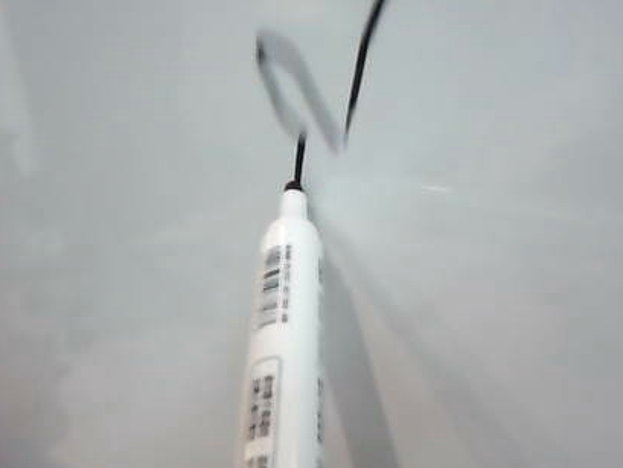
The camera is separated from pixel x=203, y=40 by nineteen centimetres.
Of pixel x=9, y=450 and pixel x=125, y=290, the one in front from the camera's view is pixel x=125, y=290.
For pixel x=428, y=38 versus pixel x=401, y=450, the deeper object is pixel x=401, y=450.
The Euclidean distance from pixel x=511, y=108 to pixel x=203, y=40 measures nine centimetres.
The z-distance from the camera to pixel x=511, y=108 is fourteen centimetres.
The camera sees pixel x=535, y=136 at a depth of thirteen centimetres.
